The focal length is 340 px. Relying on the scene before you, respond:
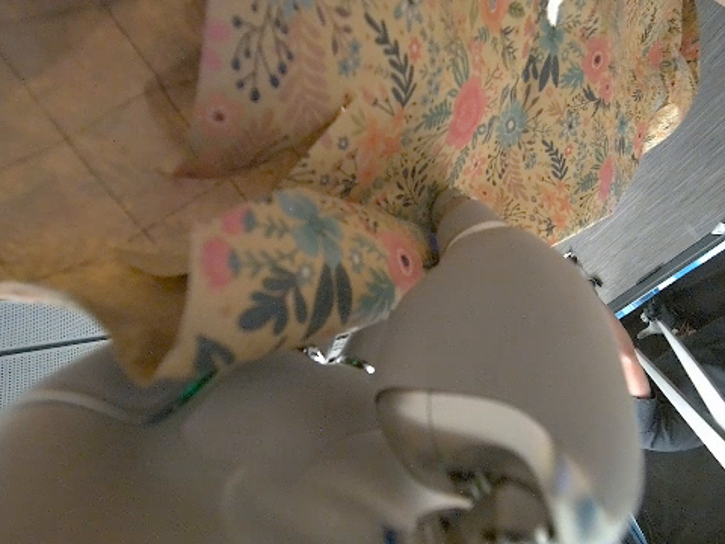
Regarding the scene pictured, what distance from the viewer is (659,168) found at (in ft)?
4.687

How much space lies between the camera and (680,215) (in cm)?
138.2

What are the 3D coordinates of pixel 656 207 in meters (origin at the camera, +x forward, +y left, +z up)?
(1.452, -1.401, 0.284)

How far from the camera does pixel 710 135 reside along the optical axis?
1.266 meters

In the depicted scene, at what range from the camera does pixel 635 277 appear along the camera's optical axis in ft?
5.085

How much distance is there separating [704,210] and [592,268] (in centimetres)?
51.5

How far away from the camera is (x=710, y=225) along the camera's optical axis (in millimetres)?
1295

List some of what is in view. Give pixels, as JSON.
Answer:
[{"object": "paper", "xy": [517, 91]}]

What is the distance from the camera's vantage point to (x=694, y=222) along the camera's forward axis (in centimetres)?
134.3

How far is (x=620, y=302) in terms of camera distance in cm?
160.0

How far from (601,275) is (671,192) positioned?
0.468 meters

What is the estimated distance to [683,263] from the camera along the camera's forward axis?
1371 mm

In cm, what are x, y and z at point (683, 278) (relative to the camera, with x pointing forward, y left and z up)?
(139.7, -149.8, -2.8)
